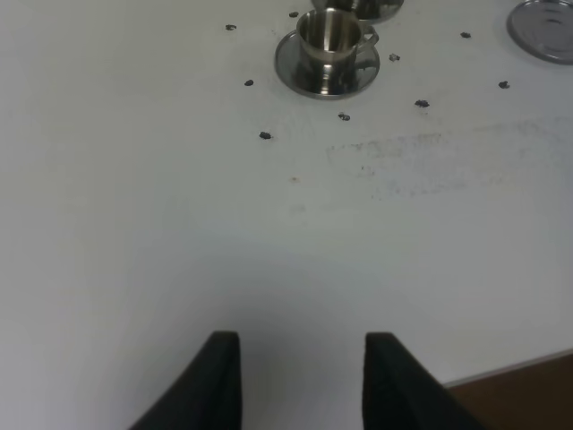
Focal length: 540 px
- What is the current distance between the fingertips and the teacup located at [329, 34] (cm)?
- 39.9 centimetres
